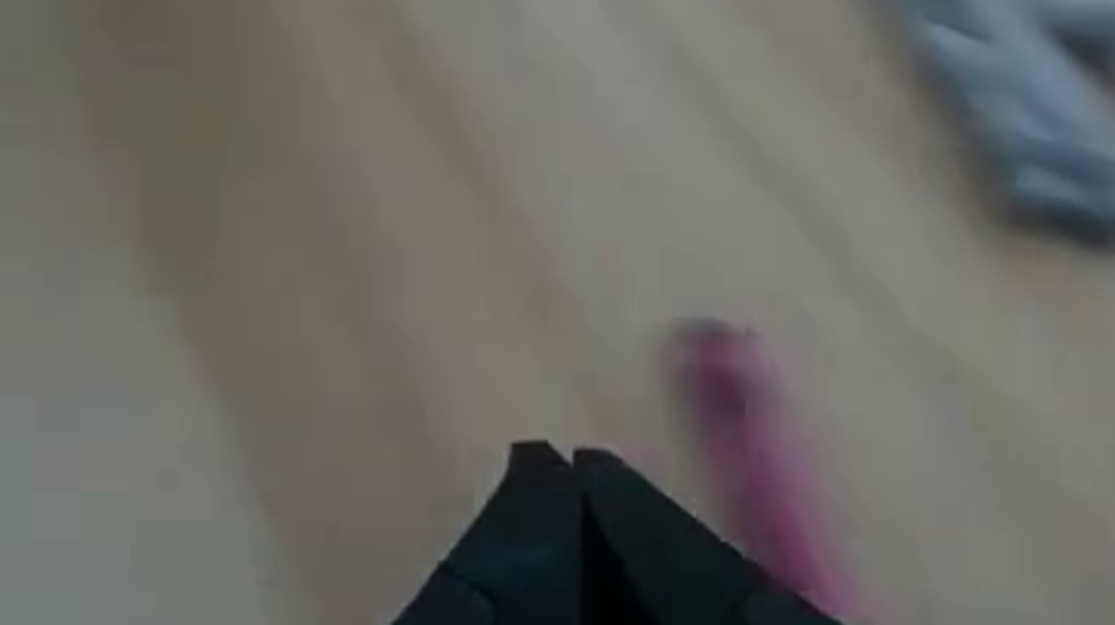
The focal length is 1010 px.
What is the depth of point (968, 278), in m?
0.139
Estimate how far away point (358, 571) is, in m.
0.129
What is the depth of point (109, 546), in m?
0.134
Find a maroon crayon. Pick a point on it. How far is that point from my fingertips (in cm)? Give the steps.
Where the fingertips would meet: pixel (583, 486), depth ~ 10.9 cm
Maroon crayon: pixel (759, 469), depth ~ 13.0 cm
Ahead = object depth - fingertip depth = 13.0 - 10.9 = 2.1 cm
Right of the fingertips ~ 2.5 cm
Down from the fingertips ~ 0.1 cm
Straight-line distance = sqrt(ahead**2 + right**2 + down**2) = sqrt(2.1**2 + 2.5**2 + 0.1**2) = 3.3 cm
